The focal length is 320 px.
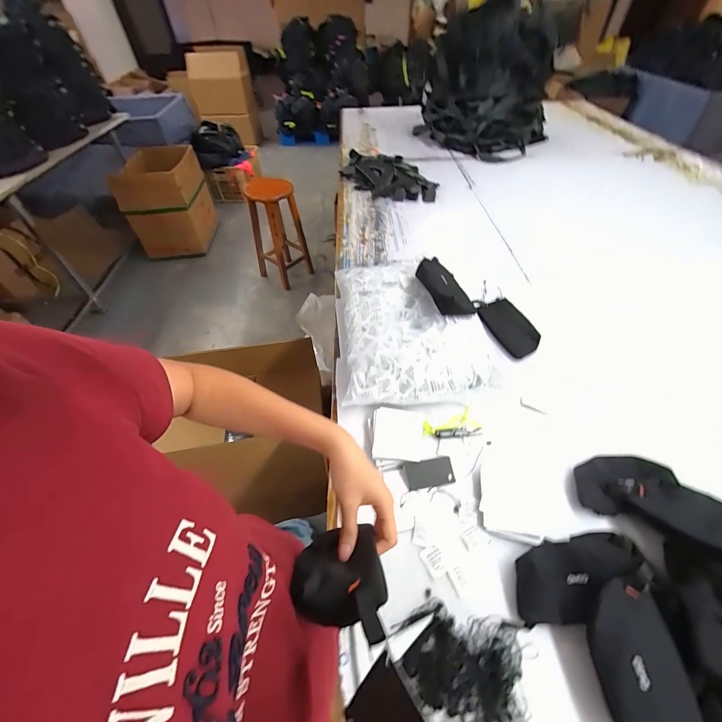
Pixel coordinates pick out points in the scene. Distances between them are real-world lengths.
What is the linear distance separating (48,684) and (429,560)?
1.584 feet

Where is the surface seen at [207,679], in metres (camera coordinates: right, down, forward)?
(-0.089, 0.184, 0.184)

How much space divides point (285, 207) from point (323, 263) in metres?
0.543

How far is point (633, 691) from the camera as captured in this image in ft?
1.243

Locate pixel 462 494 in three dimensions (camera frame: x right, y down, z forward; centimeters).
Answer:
(18.5, 24.3, 58.2)

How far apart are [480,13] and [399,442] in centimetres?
257.5

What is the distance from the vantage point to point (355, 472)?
0.355 metres

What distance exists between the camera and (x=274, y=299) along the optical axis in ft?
7.069

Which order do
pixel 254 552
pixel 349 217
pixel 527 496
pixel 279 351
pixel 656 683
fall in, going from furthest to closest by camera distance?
pixel 349 217 > pixel 279 351 > pixel 527 496 > pixel 656 683 > pixel 254 552

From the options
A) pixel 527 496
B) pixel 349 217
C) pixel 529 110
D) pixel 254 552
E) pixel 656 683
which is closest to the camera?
pixel 254 552

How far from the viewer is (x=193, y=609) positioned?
190 mm

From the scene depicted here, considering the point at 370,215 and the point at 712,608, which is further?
the point at 370,215

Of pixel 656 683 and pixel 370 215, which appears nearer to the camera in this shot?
pixel 656 683

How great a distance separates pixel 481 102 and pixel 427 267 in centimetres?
163.2

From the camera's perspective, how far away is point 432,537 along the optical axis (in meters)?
0.532

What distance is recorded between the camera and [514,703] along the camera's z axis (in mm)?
408

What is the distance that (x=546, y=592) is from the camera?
18.56 inches

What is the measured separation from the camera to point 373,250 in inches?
45.25

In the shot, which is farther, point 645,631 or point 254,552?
point 645,631

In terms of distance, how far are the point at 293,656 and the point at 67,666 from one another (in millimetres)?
191

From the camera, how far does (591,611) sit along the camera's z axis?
17.53 inches

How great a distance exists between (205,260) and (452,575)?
2.621 m

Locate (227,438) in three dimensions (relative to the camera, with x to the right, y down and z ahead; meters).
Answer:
(-0.364, 0.212, 0.870)
